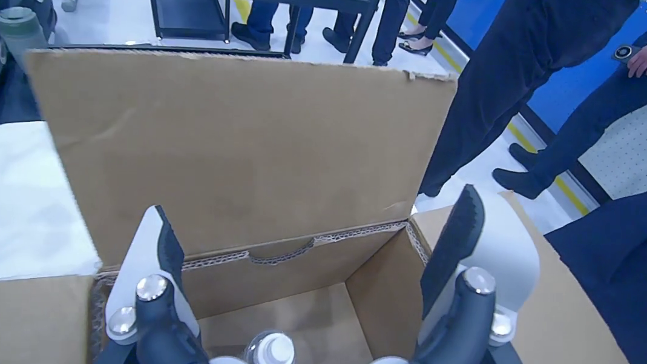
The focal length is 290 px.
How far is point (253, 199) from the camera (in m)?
0.170
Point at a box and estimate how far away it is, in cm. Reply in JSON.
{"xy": [285, 175], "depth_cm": 16.9}
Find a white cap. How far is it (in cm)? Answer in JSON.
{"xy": [275, 352], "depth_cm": 16.4}
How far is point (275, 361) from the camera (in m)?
0.162
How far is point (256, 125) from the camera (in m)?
0.143
